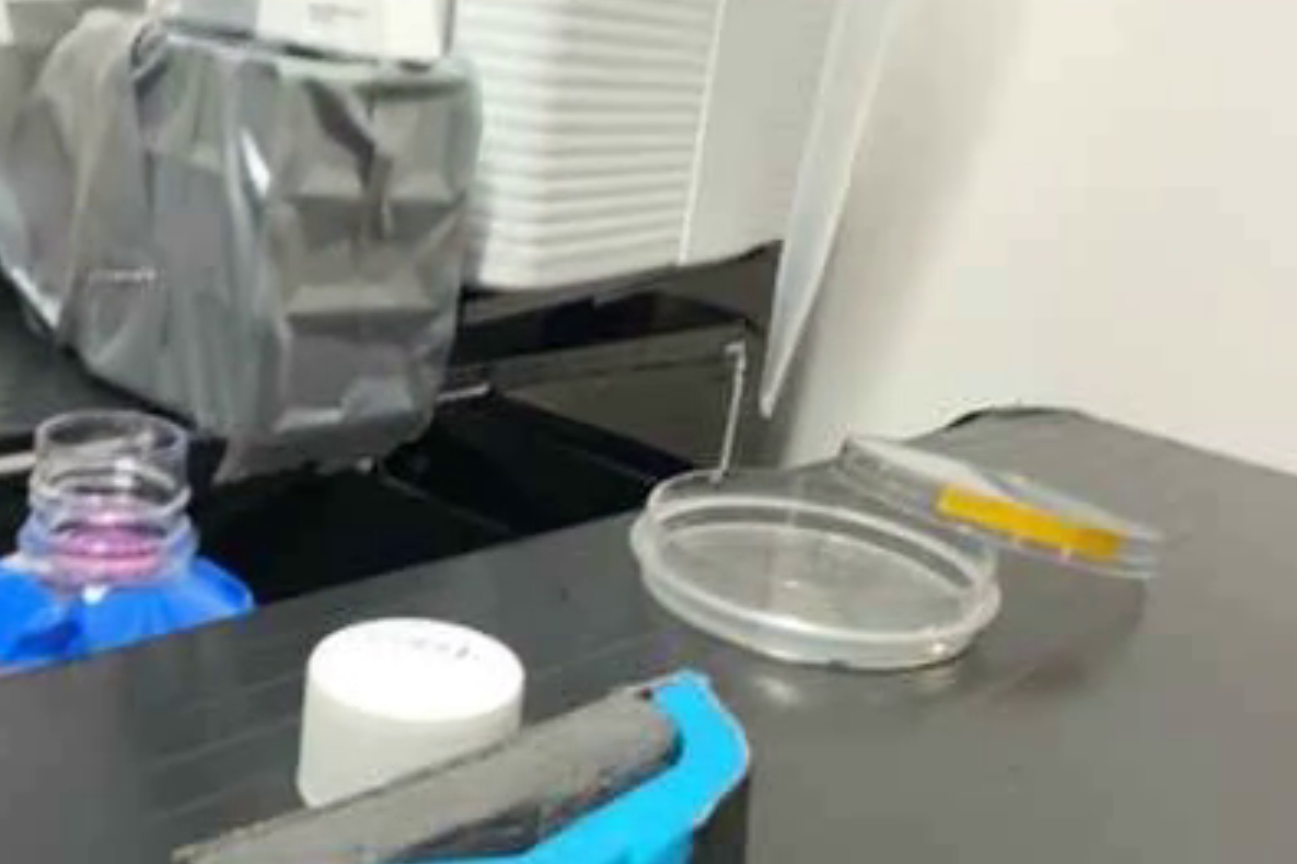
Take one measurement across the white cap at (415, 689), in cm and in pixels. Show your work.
Physical size ≈ 4.1 cm
Edges: (298, 728), (517, 657)
Size in pixels = sqrt((517 - 298)^2 + (728 - 657)^2) = 230 px
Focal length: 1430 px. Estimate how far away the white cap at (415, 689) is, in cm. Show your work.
Distance from the camera = focal length * physical size / size in pixels = 1430 * 4.1 / 230 = 25.5 cm
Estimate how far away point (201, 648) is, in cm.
30.7
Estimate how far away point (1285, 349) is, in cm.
65.7
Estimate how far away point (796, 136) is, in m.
0.657
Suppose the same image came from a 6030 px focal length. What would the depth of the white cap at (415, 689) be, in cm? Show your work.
Distance from the camera = focal length * physical size / size in pixels = 6030 * 4.1 / 230 = 107.5 cm
